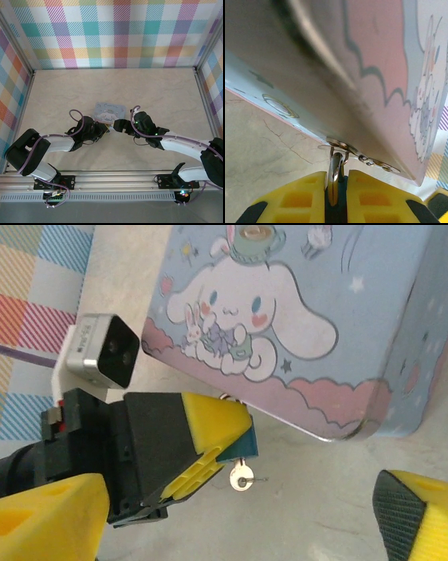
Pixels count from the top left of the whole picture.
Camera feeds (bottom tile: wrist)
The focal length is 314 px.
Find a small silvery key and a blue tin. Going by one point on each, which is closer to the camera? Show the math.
Small silvery key: at (240, 479), depth ≈ 17.3 cm
Blue tin: at (303, 297), depth ≈ 13.1 cm
Compare the depths: 13.1 < 17.3
Answer: blue tin
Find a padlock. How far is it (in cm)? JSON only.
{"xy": [247, 435], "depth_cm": 17.7}
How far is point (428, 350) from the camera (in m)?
0.134
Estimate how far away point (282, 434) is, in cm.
21.8
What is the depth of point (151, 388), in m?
0.353
